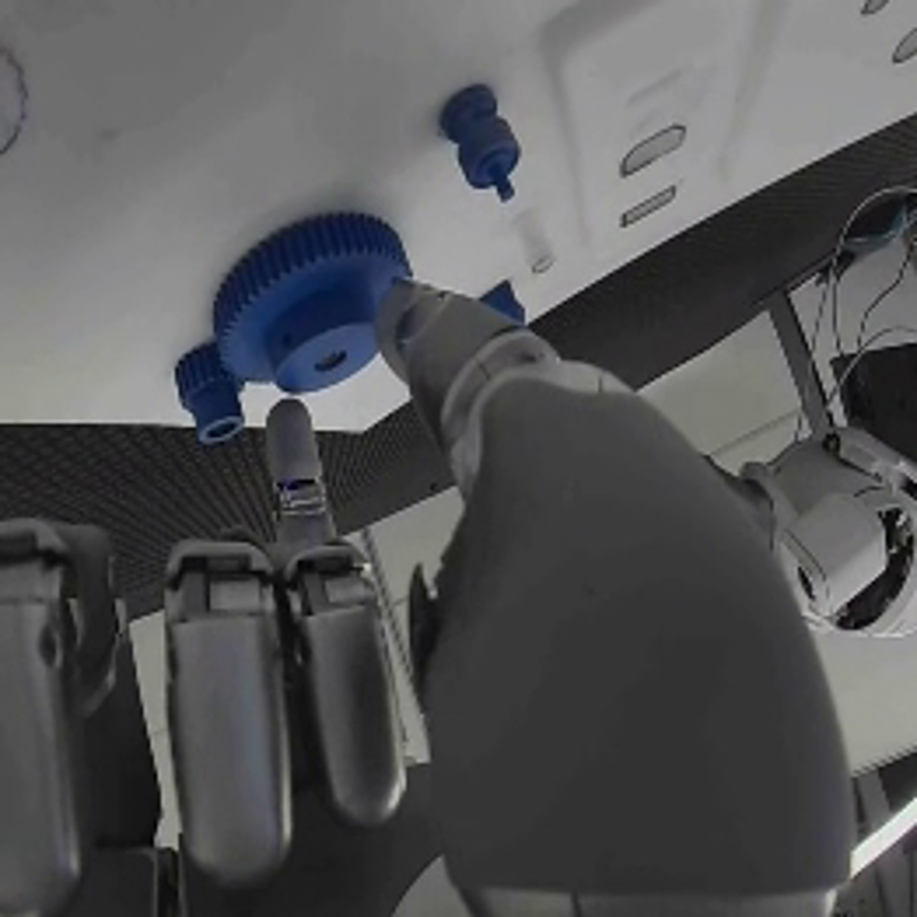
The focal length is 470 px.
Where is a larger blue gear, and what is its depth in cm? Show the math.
Location: (295, 313)
Endpoints: (223, 349), (404, 258)
Size in the image = sqrt((404 - 223)^2 + (349 - 258)^2) = 203 px
True size ≈ 5.7 cm
Depth = focal length * true size / size in the image = 470 * 5.7 / 203 = 13.2 cm
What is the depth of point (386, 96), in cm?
8.9
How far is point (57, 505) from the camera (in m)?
0.20
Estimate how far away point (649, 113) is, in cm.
11.8
